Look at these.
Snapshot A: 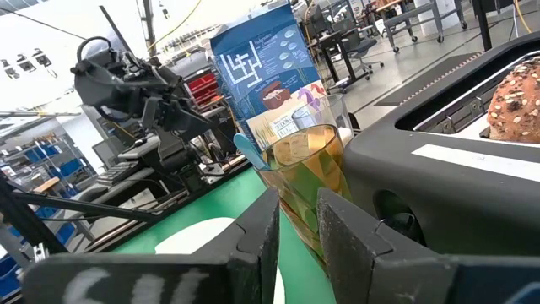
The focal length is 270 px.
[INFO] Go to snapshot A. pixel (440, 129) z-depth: 20 centimeters
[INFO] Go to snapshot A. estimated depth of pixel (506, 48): 24 centimeters
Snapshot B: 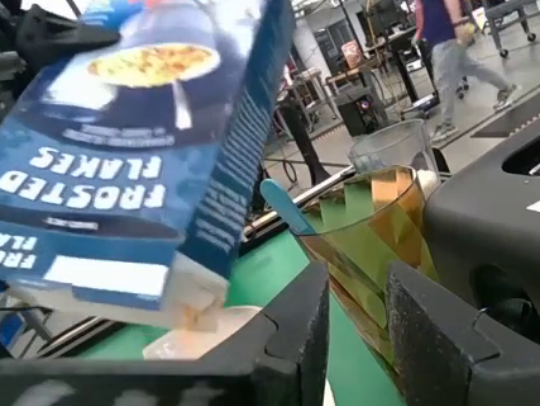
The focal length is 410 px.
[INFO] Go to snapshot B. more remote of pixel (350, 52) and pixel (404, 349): pixel (350, 52)
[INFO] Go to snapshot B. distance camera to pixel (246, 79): 33 centimeters
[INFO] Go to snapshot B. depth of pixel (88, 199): 29 centimeters
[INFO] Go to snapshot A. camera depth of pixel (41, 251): 65 centimeters
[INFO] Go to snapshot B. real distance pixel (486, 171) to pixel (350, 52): 455 centimeters
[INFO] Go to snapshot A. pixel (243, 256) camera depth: 6 centimeters
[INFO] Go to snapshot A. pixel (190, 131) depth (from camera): 55 centimeters
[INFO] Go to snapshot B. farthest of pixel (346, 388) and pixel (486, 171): pixel (346, 388)
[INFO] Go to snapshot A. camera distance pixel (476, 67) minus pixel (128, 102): -27 centimeters
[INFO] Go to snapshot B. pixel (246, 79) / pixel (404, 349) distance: 28 centimeters
